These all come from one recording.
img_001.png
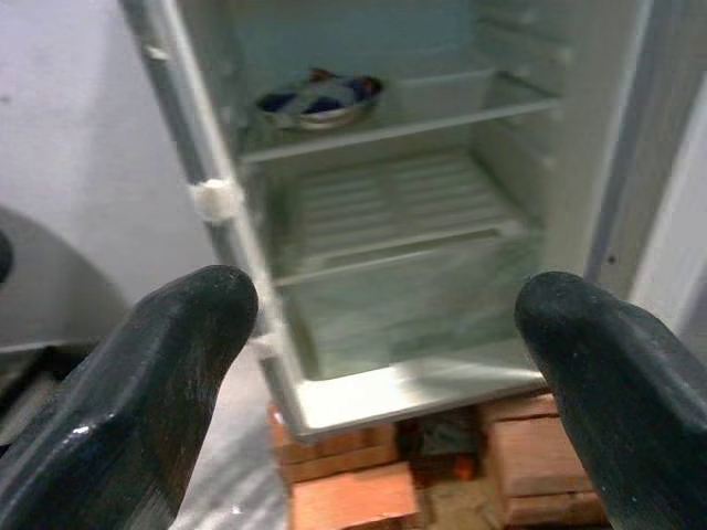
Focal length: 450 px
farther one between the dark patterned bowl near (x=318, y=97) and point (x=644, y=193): the dark patterned bowl near (x=318, y=97)
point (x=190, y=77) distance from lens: 14.6 inches
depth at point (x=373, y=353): 27.9 inches
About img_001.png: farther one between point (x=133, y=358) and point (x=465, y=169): point (x=465, y=169)
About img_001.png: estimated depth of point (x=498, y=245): 23.8 inches
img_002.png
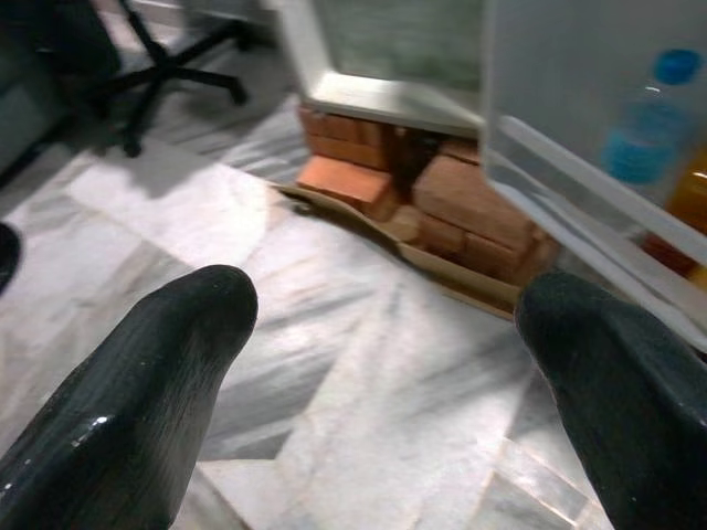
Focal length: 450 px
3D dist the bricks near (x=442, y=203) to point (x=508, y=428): 15.0 inches
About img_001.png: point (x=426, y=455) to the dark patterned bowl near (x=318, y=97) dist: 26.0 inches
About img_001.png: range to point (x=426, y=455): 33.1 inches
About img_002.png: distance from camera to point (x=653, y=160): 16.0 inches
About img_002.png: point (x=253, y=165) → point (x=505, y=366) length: 31.4 inches
